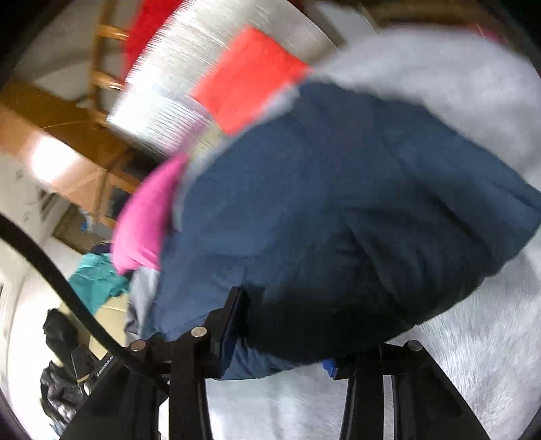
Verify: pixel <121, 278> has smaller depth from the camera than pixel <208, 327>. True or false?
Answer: False
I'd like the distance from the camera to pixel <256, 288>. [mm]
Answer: 110
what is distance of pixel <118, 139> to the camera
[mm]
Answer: 790
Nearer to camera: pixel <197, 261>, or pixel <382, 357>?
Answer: pixel <382, 357>
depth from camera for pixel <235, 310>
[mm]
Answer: 98
